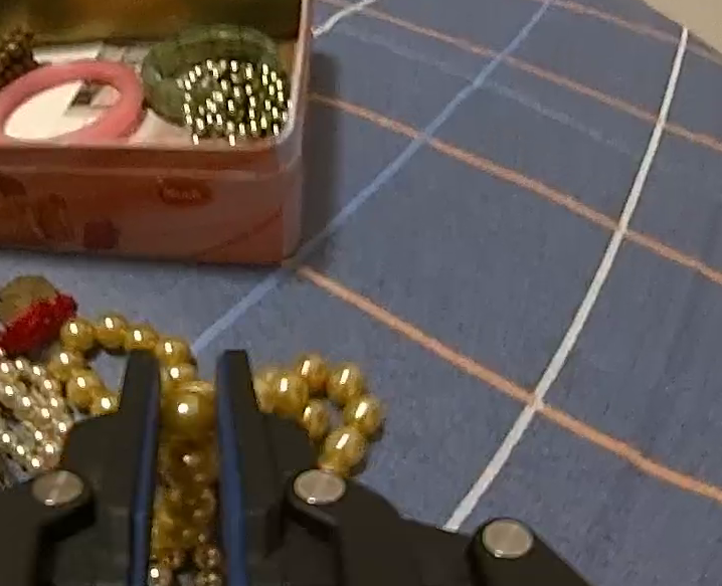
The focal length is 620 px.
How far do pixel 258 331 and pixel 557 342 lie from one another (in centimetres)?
9.5

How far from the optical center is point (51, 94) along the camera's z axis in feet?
0.844

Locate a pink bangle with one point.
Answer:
(62, 108)

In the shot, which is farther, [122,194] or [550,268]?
[550,268]

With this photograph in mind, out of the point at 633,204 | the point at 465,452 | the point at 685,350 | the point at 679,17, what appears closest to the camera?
the point at 465,452

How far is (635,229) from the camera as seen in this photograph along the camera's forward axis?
226mm

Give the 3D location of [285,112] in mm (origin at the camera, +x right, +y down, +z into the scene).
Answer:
(-29, -72, 237)

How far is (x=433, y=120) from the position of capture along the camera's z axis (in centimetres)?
26.1

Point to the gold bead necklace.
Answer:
(198, 414)

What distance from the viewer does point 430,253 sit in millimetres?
212

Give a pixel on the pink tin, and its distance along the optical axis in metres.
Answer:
[77, 193], 0.178 metres

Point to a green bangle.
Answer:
(188, 52)

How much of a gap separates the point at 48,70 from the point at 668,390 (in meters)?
0.298

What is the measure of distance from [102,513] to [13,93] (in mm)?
250

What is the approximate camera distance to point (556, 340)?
192 mm

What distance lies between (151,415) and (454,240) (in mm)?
145

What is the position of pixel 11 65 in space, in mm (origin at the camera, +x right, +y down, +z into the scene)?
(-166, -111, 249)

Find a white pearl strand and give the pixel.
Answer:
(22, 404)

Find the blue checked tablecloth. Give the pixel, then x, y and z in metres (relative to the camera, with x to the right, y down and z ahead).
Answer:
(600, 233), at (0.093, -0.019, 0.223)

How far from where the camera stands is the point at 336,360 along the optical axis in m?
0.182

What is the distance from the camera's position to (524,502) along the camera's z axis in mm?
157

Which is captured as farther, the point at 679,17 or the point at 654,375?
the point at 679,17

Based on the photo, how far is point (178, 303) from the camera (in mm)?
190
